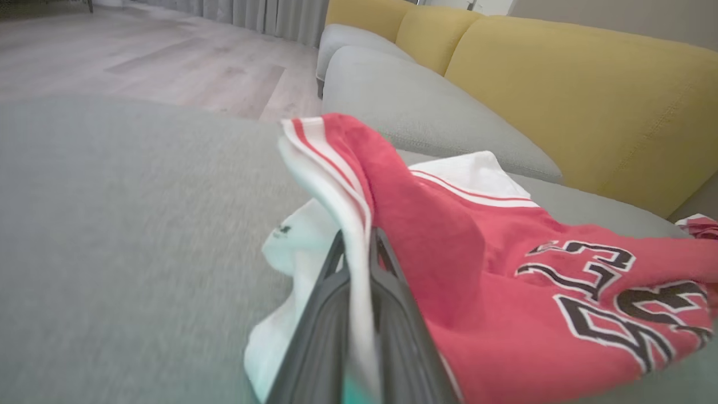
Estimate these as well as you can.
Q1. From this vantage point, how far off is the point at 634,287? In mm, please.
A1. 170 mm

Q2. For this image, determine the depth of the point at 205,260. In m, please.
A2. 0.147 m

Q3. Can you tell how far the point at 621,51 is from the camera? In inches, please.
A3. 25.6 in

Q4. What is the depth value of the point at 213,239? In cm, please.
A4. 15.9 cm

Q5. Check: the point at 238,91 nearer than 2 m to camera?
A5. yes

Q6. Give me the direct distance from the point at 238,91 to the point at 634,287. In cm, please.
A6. 160.7 cm

